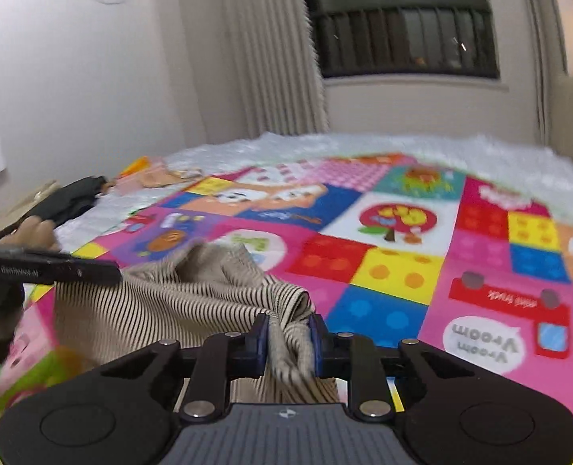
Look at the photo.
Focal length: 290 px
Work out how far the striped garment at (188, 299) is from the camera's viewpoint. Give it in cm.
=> 16.4 cm.
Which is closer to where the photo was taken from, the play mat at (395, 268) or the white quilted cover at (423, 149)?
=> The play mat.
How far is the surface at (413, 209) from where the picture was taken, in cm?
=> 48.0 cm.
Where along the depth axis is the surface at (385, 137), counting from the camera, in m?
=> 1.033 m.
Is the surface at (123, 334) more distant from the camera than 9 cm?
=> Yep.
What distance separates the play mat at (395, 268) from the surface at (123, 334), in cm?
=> 28.4 cm.
